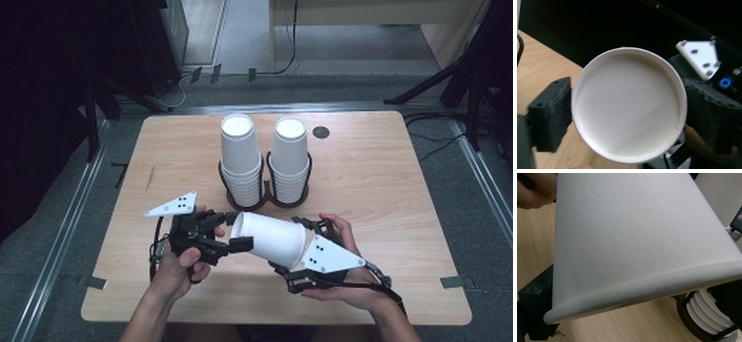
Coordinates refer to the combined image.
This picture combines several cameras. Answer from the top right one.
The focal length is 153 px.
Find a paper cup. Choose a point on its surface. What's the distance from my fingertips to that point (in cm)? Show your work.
Where the fingertips would meet: pixel (624, 87), depth ≈ 11.2 cm
Paper cup: pixel (629, 105), depth ≈ 9.4 cm
Ahead = object depth - fingertip depth = 9.4 - 11.2 = -1.8 cm
Right of the fingertips ≈ 0.2 cm
Down from the fingertips ≈ 1.1 cm
Straight-line distance = sqrt(ahead^2 + right^2 + down^2) = sqrt((-1.8)^2 + 0.2^2 + 1.1^2) = 2.1 cm
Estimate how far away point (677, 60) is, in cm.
18.7
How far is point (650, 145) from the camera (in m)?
0.087
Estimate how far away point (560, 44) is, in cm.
129.8
